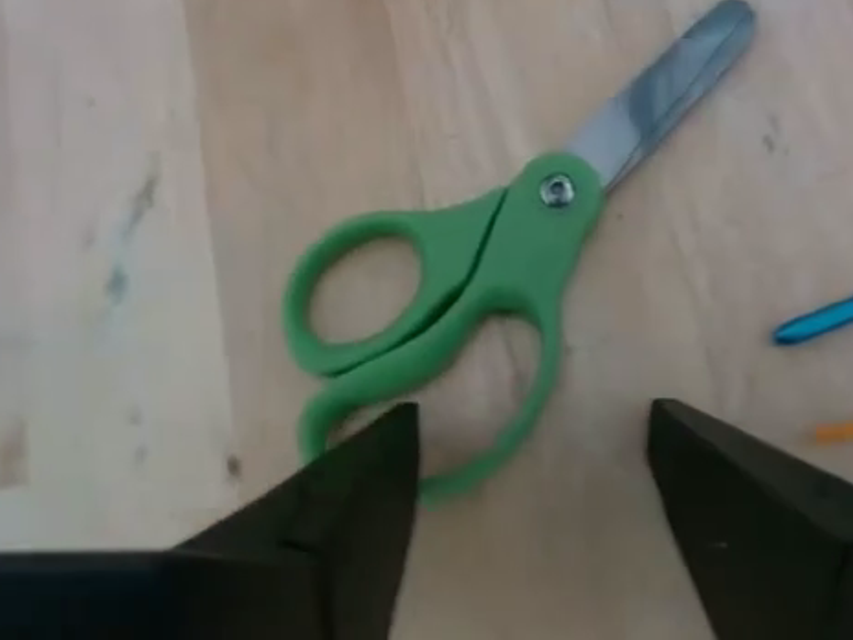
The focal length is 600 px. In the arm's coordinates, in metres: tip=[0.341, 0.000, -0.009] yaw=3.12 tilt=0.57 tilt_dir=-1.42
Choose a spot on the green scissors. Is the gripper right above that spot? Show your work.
Green scissors: pixel (470, 320)
Where the gripper would land: (531, 419)
Error right in the image: about -0.010 m
Error up in the image: about 0.019 m
Image right, in the arm's axes = (cos(yaw), sin(yaw)) = (cos(3.12), sin(3.12)) = (-1.000, 0.022)
Image up, in the arm's axes = (-sin(yaw), cos(yaw)) = (-0.022, -1.000)
Move = error right * image right + error up * image up = -0.010 * (-1.000, 0.022) + 0.019 * (-0.022, -1.000) = (0.010, -0.019) m
New position = tip + move = (0.341, 0.000) + (0.010, -0.019) = (0.351, -0.019) m
Distance to move = sqrt(0.010^2 + (-0.019)^2) = 0.021 m
Lined up (within 0.02 m)? 0.021 >= 0.02, so no
